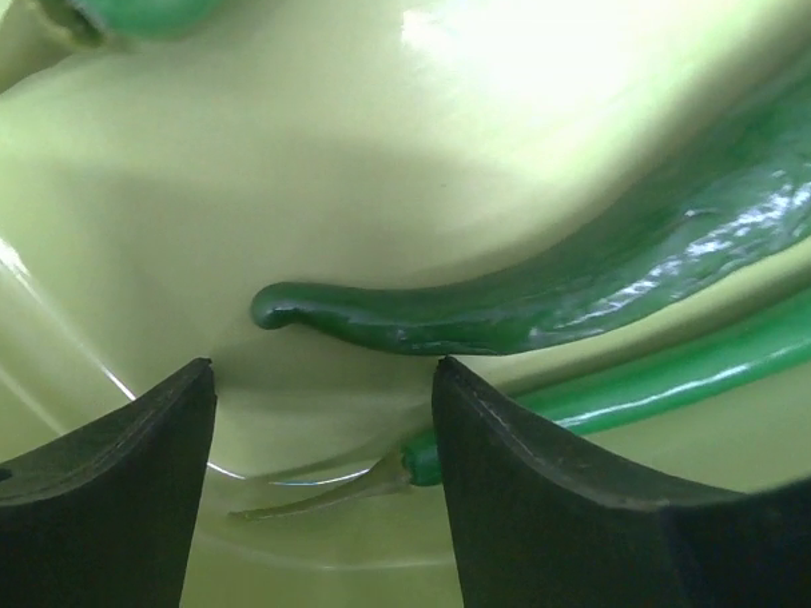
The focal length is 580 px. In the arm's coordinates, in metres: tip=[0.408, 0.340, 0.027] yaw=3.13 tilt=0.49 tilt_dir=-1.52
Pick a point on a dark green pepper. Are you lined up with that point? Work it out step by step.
Dark green pepper: at (787, 163)
Where the gripper would land: (322, 367)
Offset right in the image ≈ 0.085 m
Offset up in the image ≈ 0.057 m
Image right, in the arm's axes = (cos(yaw), sin(yaw)) = (cos(3.13), sin(3.13)) = (-1.000, 0.012)
Image up, in the arm's axes = (-sin(yaw), cos(yaw)) = (-0.012, -1.000)
Move = offset right × image right + offset up × image up = 0.085 × (-1.000, 0.012) + 0.057 × (-0.012, -1.000) = (-0.086, -0.056) m
New position = tip + move = (0.408, 0.340) + (-0.086, -0.056) = (0.322, 0.284) m
Length of the move = √((-0.086)² + (-0.056)²) = 0.103 m
Lined up (within 0.02 m)? 0.103 ≥ 0.02, so no
